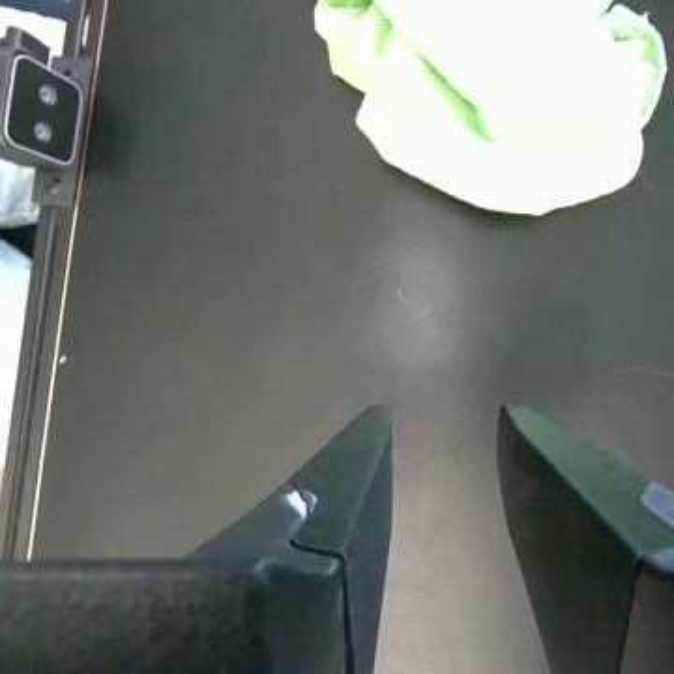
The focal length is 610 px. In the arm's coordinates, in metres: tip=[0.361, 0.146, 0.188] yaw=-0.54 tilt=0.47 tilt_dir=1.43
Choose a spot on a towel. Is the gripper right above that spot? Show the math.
Towel: pixel (497, 92)
Going straight down, the gripper lands at: (501, 402)
Error right in the image ≈ 0.001 m
Error up in the image ≈ 0.124 m
Image right, in the arm's axes = (cos(yaw), sin(yaw)) = (cos(-0.54), sin(-0.54)) = (0.858, -0.514)
Image up, in the arm's axes = (-sin(yaw), cos(yaw)) = (0.514, 0.858)
Move = error right · image right + error up · image up = 0.001 · (0.858, -0.514) + 0.124 · (0.514, 0.858) = (0.065, 0.106) m
Target = tip + move = (0.361, 0.146) + (0.065, 0.106) = (0.426, 0.252) m
Length of the move = √(0.065² + 0.106²) = 0.124 m
Lined up (within 0.02 m)? 0.124 ≥ 0.02, so no
